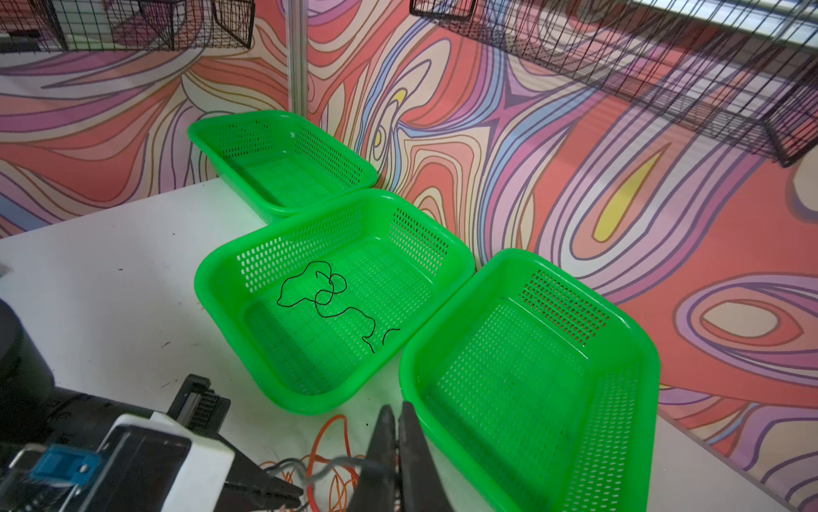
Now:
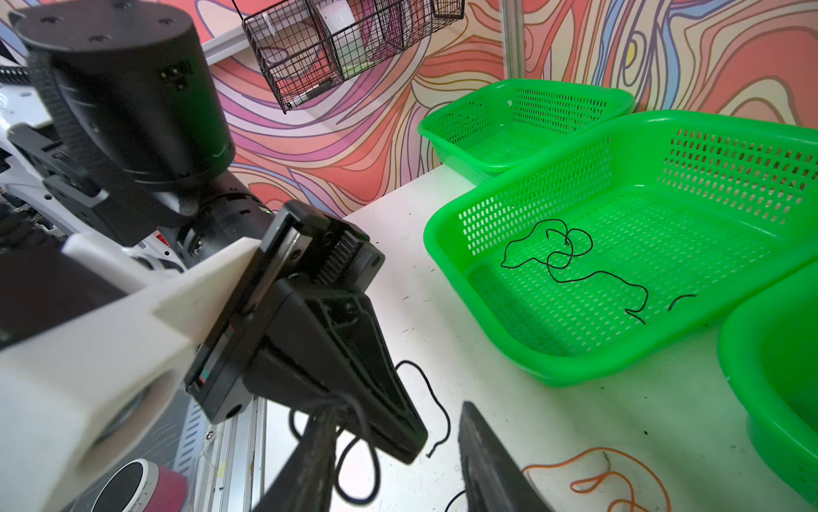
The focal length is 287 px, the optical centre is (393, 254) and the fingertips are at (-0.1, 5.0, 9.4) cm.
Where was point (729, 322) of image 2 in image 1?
[405, 351]
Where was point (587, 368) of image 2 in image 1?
[336, 398]
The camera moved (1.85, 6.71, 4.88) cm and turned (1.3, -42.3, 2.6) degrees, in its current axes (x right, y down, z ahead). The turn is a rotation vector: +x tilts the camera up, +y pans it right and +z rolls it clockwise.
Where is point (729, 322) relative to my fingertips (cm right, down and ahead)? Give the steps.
Same point in image 1: (405, 351)
Lens distortion: small, but non-square pixels can throw off triangulation
Estimated depth ~ 19.1 cm
Right of the camera ~ 22.5 cm
Down from the camera ~ 4.2 cm
From the fingertips = (right, down, depth) - fingertips = (22.5, 4.2, 19.1) - (-0.1, 5.0, 9.4) = (22.6, -0.8, 9.7) cm
Between the fingers? no
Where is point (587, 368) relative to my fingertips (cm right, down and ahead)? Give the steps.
Same point in image 1: (336, 398)
Lens distortion: small, but non-square pixels can throw off triangulation
Estimated depth ~ 20.1 cm
Right of the camera ~ 13.7 cm
Down from the camera ~ 7.5 cm
From the fingertips = (right, down, depth) - fingertips = (13.7, 7.5, 20.1) - (-0.1, 5.0, 9.4) = (13.8, 2.5, 10.7) cm
Between the fingers? no
